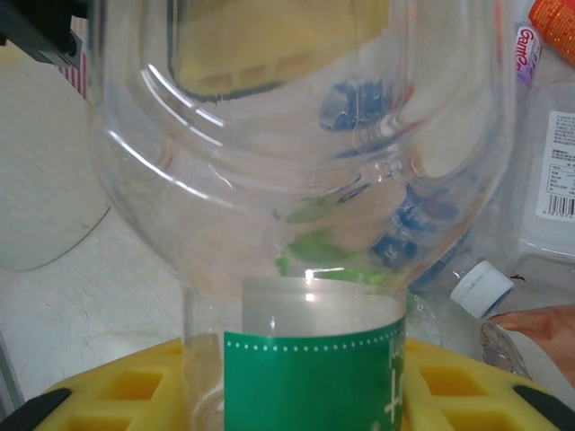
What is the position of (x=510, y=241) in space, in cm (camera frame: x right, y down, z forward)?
(13.2, 1.4, 20.3)

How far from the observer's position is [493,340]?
18.5 cm

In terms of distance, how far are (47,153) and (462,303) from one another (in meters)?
0.380

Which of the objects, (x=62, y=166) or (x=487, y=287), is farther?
(x=62, y=166)

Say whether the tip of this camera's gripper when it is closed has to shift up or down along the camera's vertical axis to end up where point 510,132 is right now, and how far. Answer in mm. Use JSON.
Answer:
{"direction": "up", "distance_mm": 95}

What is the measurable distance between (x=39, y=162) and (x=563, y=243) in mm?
422

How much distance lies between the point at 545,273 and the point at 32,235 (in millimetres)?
446

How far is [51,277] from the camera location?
1.281ft

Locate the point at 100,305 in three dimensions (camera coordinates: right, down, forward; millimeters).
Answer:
(-180, 88, 346)

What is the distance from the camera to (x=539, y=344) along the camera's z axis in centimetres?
16.4

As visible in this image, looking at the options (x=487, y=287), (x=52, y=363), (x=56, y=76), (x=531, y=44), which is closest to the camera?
(x=487, y=287)

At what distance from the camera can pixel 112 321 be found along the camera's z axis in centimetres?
33.0

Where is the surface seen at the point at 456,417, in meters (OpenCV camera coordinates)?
(0.028, 0.032, 0.056)

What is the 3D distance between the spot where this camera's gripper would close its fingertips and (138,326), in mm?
268

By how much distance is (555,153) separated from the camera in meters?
0.217

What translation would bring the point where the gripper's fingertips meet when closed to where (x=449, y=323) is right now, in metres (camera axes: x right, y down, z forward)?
(0.110, 0.037, 0.143)

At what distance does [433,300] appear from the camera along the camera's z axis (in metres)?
0.246

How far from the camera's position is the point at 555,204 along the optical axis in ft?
0.662

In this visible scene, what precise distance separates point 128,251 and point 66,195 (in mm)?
89

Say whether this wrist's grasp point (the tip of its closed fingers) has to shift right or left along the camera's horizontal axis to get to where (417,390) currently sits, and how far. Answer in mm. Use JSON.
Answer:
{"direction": "right", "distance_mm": 22}

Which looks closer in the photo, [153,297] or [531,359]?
[531,359]

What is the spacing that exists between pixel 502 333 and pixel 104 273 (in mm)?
352

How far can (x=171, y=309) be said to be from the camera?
0.315 meters

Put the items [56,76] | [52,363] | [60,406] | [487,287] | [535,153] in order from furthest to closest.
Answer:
[56,76]
[52,363]
[535,153]
[487,287]
[60,406]

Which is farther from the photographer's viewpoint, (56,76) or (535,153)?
(56,76)

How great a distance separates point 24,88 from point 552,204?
0.420 m

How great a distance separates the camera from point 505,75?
0.875ft
